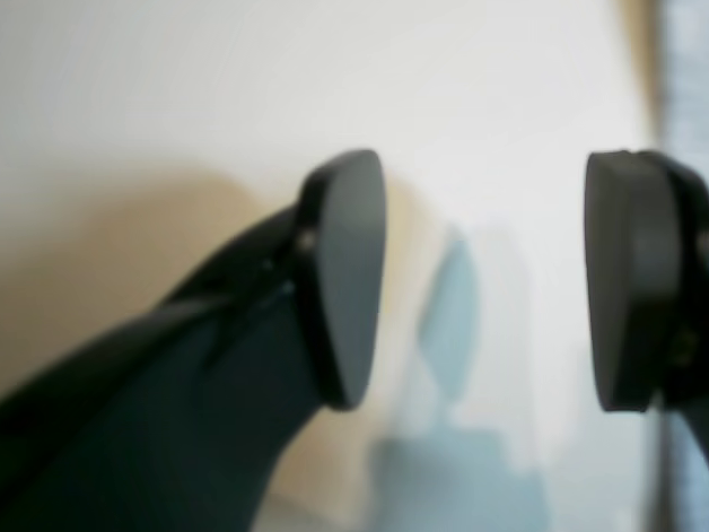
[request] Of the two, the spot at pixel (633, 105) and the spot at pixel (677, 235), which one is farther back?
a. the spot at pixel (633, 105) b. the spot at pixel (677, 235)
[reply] a
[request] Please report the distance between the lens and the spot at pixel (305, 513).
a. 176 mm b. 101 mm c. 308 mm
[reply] a
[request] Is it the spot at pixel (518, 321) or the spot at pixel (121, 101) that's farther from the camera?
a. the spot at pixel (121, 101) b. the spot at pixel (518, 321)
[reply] a
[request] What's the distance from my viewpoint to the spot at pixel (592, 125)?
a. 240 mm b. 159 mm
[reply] b
